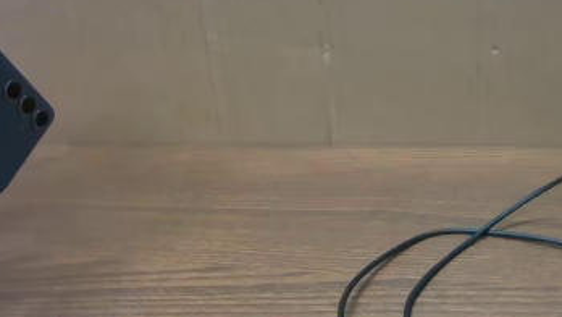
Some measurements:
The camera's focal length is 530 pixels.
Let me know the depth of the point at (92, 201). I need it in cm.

61.3 centimetres.

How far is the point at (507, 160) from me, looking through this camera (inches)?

21.8 inches.

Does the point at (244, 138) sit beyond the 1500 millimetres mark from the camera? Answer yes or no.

No.

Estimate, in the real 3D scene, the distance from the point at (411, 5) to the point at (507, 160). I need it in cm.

20.3 centimetres.

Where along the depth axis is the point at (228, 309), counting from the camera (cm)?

40.3 centimetres.

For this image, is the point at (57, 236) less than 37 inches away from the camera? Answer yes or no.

Yes.

